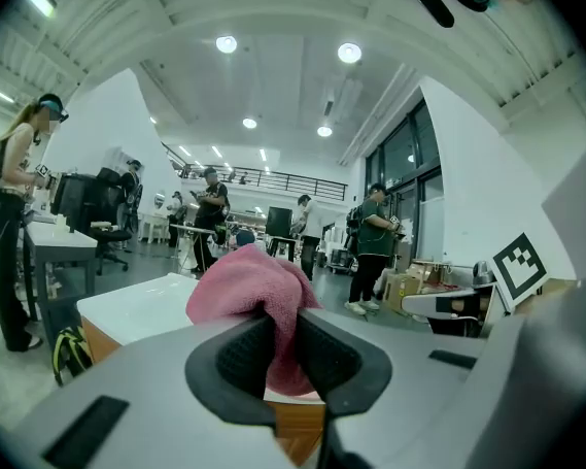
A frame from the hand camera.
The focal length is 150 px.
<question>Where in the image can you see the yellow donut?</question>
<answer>Not visible.</answer>
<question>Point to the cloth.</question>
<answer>(249, 279)</answer>
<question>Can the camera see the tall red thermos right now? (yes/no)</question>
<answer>No.</answer>
